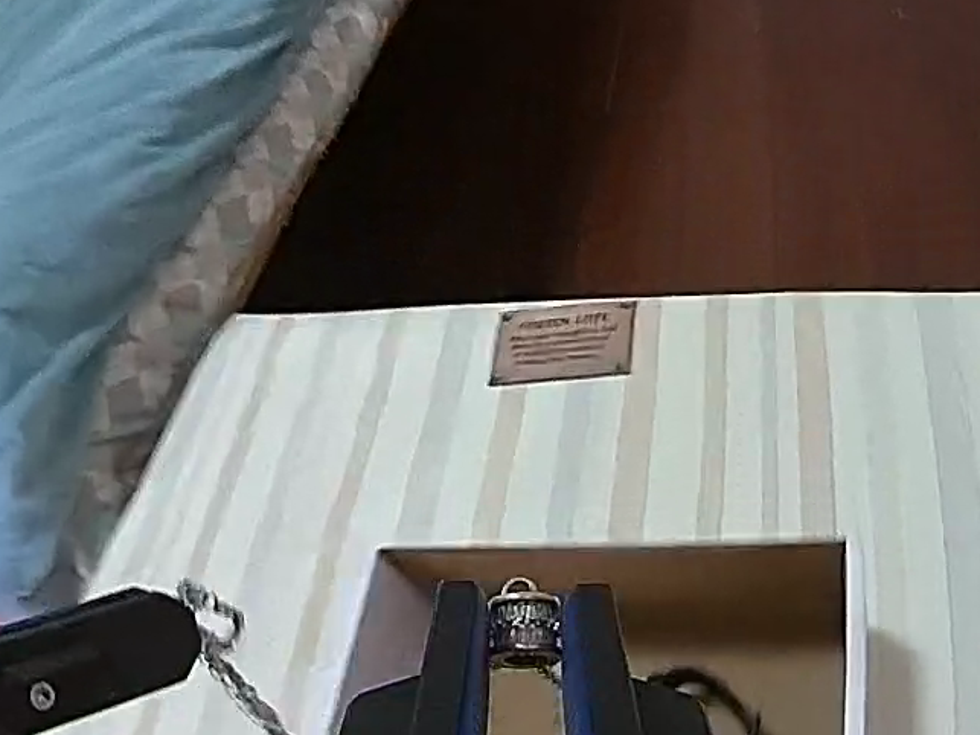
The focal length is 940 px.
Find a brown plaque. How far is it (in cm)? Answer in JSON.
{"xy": [567, 342], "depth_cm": 47.6}
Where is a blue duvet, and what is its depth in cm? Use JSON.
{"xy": [51, 52], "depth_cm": 69.3}
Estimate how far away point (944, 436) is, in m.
0.37
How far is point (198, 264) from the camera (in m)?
0.67
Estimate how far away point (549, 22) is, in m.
1.59
